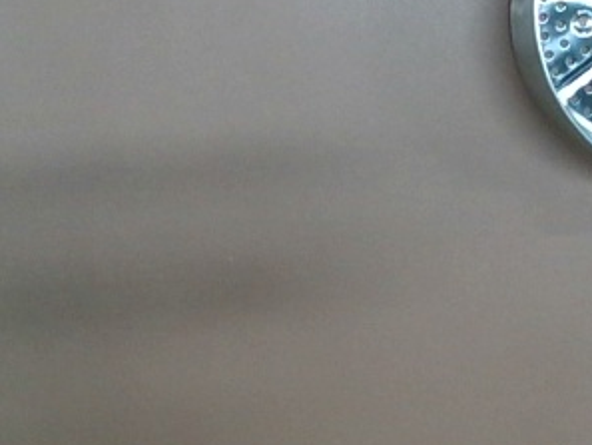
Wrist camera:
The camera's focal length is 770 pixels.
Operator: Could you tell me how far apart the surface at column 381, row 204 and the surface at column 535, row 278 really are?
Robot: 13.6cm
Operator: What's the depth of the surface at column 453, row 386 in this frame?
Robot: 62.7cm
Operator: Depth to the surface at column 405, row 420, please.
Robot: 63.5cm
